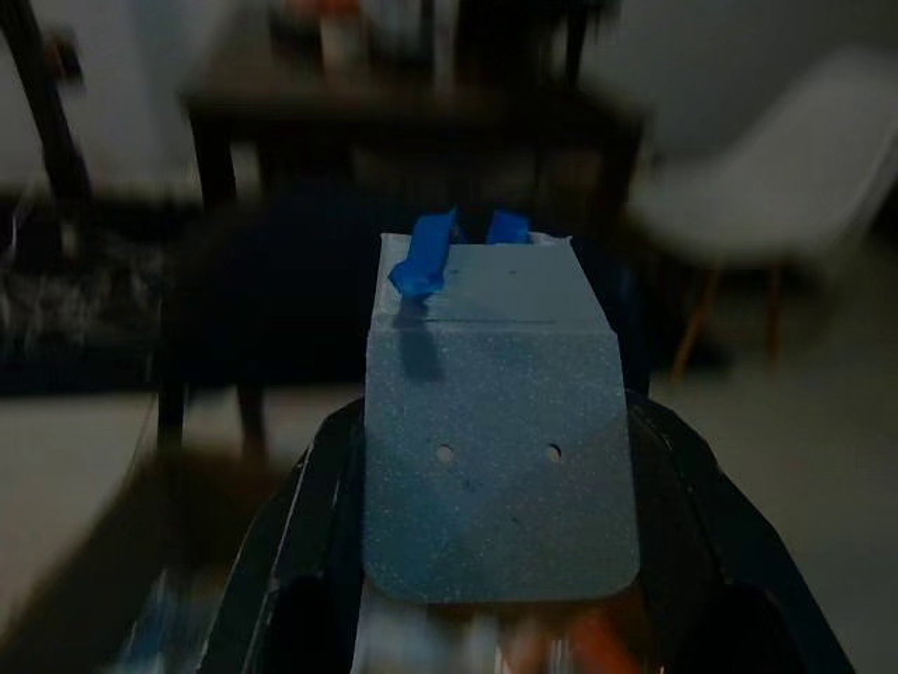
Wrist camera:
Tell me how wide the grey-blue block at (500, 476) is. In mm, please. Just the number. 42
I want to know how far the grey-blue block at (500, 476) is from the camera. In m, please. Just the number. 0.092
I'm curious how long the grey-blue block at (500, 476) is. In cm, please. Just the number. 6.8
